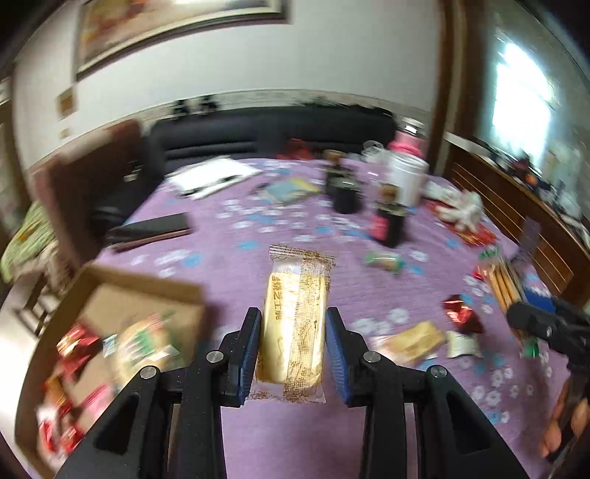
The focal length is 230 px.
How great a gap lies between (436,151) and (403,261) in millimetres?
1530

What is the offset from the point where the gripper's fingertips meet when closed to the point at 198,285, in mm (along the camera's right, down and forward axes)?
(-99, -2, 95)

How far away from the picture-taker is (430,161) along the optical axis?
1.355 m

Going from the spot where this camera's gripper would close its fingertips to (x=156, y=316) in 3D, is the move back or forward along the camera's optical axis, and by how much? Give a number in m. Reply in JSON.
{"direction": "forward", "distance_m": 0.059}

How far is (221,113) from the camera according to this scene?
4.021 feet

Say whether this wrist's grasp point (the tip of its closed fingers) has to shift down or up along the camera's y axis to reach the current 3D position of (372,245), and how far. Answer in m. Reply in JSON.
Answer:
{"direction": "up", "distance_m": 0.048}

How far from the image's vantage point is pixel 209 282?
0.276 metres

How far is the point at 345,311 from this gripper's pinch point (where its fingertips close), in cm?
14.0

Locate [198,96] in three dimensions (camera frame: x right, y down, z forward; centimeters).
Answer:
(-66.0, -112.6, 122.9)

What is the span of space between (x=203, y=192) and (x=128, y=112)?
5.380ft

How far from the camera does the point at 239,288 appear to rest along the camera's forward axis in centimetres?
27.3

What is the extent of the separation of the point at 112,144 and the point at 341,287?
1580 millimetres

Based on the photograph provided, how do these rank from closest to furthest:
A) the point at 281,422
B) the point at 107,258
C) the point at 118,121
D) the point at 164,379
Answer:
the point at 164,379
the point at 281,422
the point at 107,258
the point at 118,121

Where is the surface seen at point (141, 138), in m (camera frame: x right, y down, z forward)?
(-1.151, -0.886, 1.284)

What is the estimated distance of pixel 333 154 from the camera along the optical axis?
430 millimetres

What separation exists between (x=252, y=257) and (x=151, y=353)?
19.0 centimetres

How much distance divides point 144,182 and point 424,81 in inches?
87.21

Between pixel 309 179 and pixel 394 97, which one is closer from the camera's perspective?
pixel 309 179

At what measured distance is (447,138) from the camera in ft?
3.378

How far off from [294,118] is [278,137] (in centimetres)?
16.3

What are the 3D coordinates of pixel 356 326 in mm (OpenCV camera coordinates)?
(72, 81, 237)

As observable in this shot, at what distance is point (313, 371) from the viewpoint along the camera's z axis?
0.099m

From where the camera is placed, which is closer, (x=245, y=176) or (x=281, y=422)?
(x=281, y=422)

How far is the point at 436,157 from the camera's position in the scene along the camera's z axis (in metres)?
1.316

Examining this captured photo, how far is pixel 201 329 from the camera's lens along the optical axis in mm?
214

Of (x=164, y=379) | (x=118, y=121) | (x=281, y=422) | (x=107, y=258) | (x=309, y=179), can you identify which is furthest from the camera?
(x=118, y=121)

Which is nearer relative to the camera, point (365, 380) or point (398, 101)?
point (365, 380)
